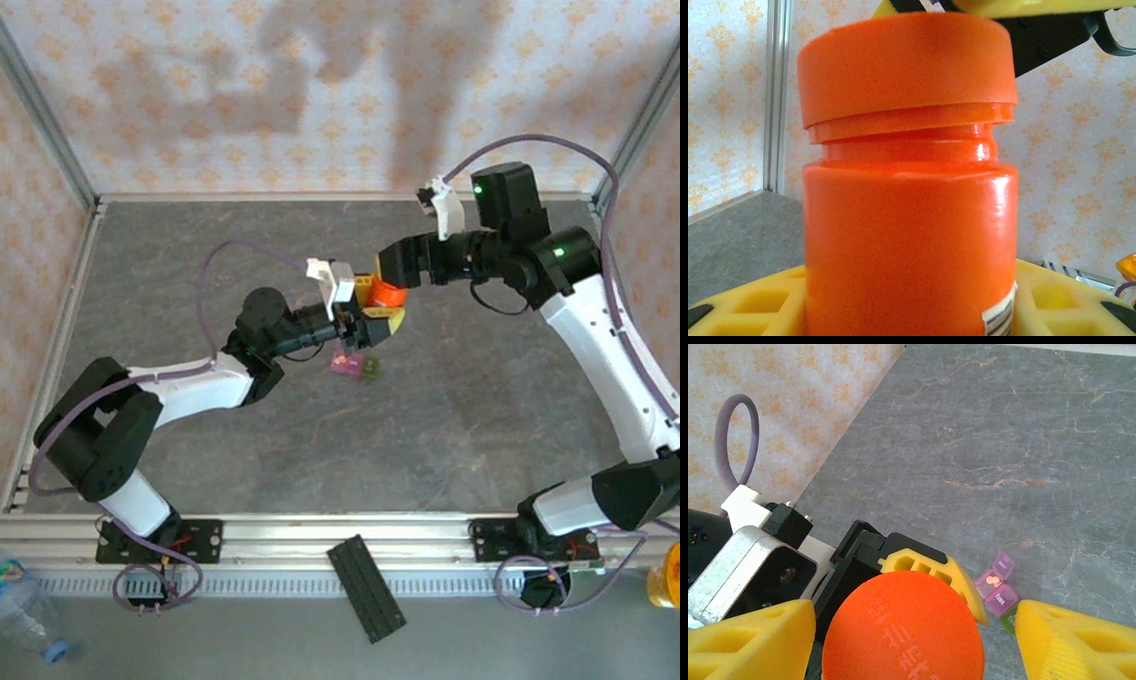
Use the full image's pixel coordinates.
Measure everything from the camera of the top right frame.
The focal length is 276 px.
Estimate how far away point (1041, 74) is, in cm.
55.0
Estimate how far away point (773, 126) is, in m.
0.701
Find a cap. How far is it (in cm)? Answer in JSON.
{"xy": [908, 66], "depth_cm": 4.7}
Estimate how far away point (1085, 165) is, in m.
0.570
